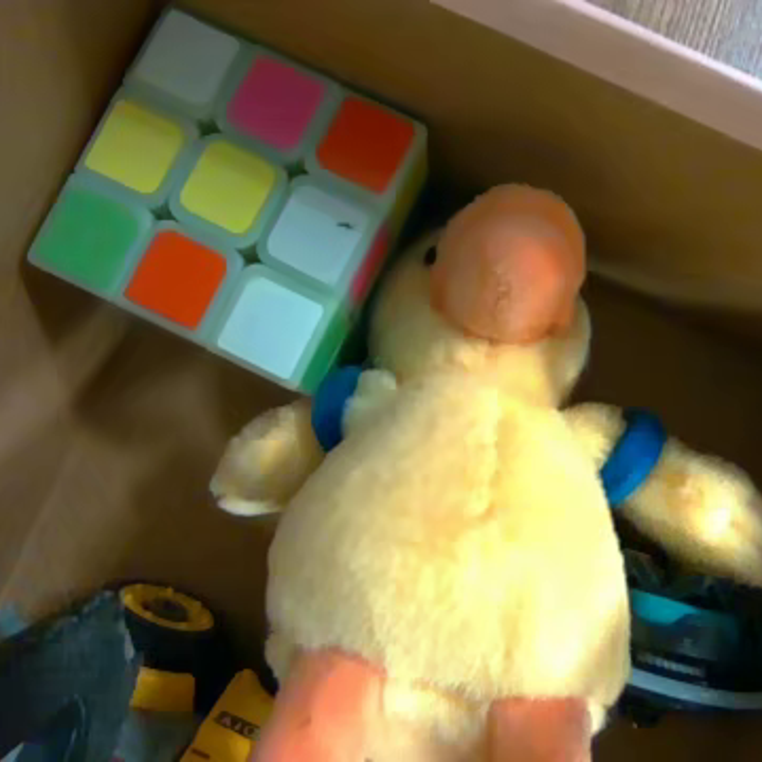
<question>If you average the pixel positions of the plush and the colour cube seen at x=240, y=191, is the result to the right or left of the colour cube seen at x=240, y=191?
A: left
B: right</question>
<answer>B</answer>
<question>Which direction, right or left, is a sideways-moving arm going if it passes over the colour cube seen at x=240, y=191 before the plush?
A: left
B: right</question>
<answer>B</answer>
